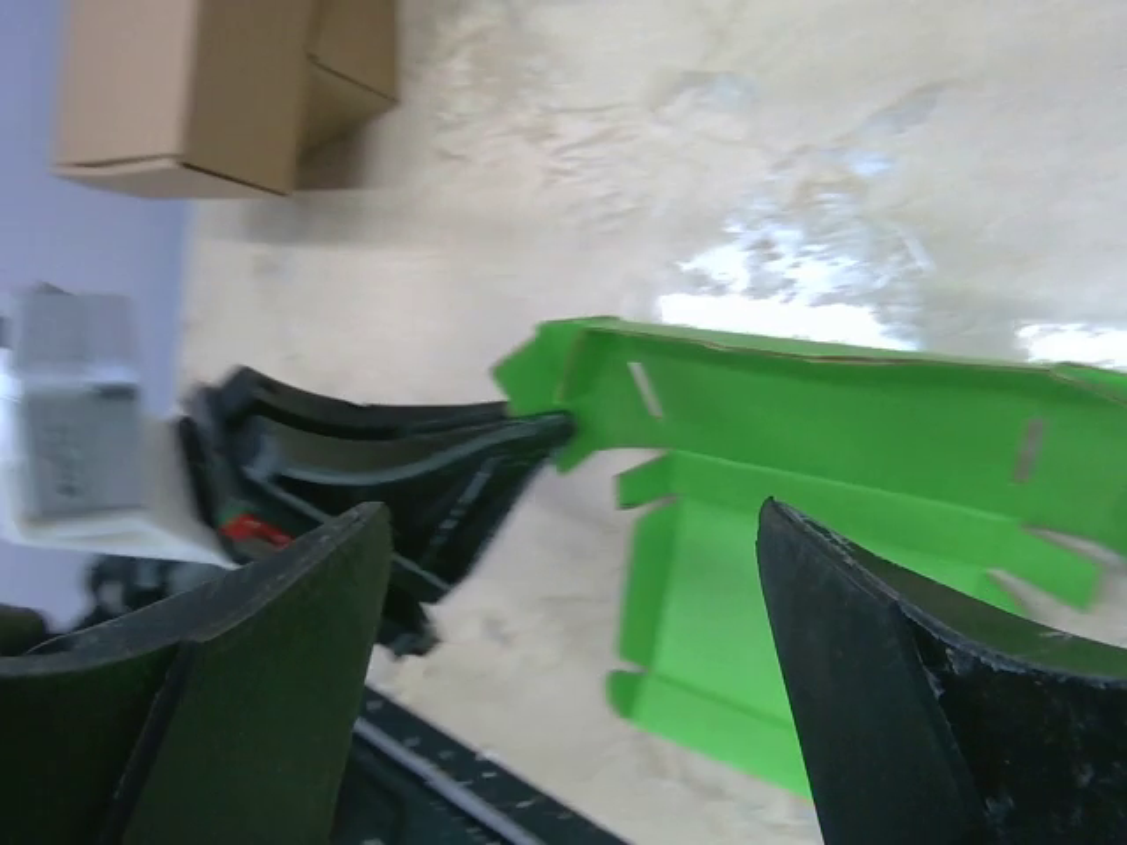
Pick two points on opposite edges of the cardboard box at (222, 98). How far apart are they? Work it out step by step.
True size ≈ 20.6 cm
Endpoints: (58, 98), (395, 98)
Size in pixels = 395 - 58 = 337 px
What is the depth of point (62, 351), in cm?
14.5
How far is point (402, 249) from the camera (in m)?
0.421
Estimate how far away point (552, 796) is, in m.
0.350
